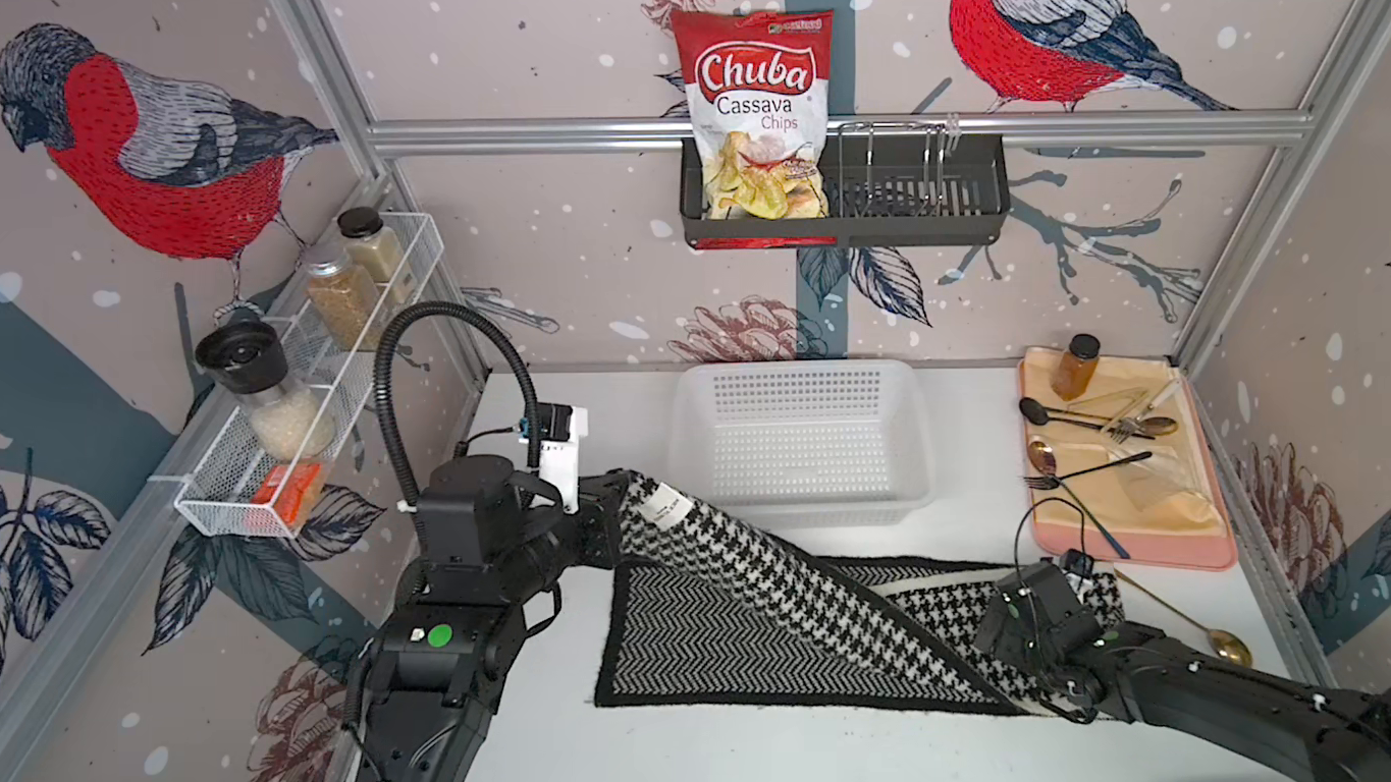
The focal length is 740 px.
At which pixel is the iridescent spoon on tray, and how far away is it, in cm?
(1152, 423), 113.1 cm
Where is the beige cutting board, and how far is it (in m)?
(1130, 450), 1.111 m
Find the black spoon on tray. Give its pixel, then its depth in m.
(1031, 410), 1.150 m
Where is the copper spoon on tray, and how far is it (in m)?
(1039, 454), 1.081 m
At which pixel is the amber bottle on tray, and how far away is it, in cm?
(1073, 373), 114.6 cm
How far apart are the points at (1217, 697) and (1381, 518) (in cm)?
50.2
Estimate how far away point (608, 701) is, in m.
0.879
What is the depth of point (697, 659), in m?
0.904
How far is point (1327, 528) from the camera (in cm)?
95.7
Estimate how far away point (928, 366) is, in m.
1.250
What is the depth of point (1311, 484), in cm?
98.1
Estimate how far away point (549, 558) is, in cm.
59.3
